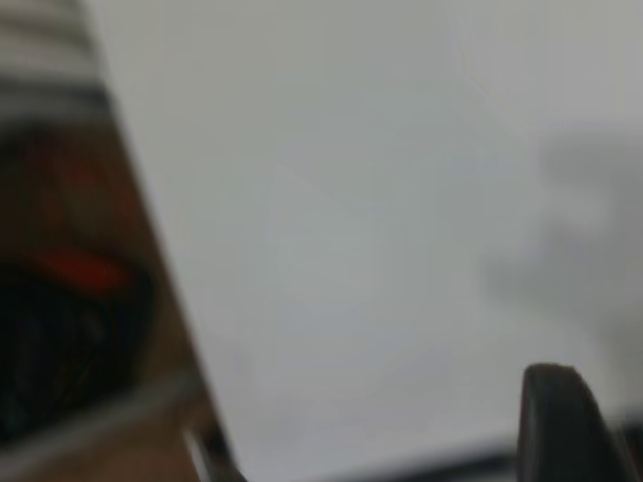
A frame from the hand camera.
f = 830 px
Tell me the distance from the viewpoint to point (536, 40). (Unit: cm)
50.7 cm
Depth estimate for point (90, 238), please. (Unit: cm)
168.8 cm
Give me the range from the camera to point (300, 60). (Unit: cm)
57.0 cm
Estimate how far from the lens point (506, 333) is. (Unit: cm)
53.0 cm
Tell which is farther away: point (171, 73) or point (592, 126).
Point (171, 73)
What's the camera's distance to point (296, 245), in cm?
58.4 cm
